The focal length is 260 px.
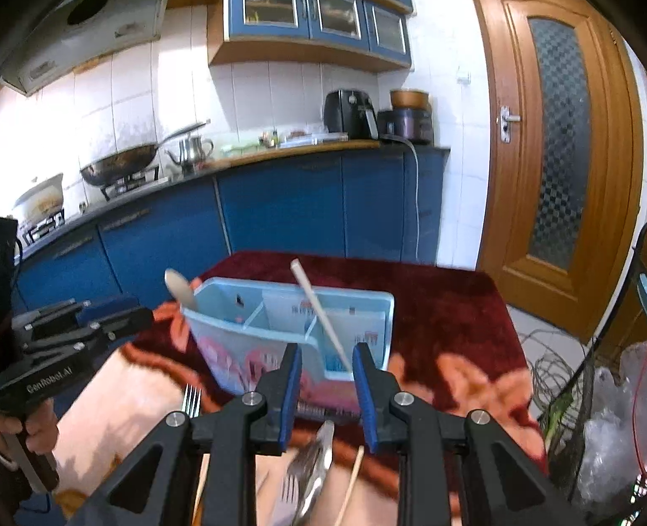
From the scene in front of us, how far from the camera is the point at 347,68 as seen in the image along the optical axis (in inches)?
50.05

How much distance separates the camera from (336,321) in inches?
9.06

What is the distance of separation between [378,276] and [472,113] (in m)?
1.245

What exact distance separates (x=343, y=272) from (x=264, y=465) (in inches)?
13.50

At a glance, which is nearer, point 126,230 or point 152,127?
point 126,230

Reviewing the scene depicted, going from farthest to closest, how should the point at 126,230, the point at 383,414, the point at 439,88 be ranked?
the point at 439,88, the point at 126,230, the point at 383,414

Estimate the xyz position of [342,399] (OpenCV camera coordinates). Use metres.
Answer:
(0.016, 0.113, 0.193)

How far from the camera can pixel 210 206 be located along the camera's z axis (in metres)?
0.701

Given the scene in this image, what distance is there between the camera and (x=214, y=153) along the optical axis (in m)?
1.072

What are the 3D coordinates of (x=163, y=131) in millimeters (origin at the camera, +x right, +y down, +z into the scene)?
(-716, -613, 887)

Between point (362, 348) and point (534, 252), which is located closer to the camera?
point (362, 348)

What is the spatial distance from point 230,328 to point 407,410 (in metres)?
0.156

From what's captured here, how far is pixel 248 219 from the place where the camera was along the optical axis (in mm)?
789

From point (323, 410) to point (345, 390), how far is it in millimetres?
43

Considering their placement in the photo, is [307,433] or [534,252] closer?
[307,433]

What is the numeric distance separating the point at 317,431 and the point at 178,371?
0.644ft

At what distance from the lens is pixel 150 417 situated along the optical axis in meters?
0.206

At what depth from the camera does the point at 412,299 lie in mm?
373

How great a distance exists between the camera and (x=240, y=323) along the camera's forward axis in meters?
0.275

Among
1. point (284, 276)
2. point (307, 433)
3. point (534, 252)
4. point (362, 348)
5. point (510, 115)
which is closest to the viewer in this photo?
point (362, 348)

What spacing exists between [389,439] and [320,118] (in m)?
1.537

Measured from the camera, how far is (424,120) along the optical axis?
1.159 metres

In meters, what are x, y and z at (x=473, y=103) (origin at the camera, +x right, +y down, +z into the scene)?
(0.789, -0.873, 1.005)
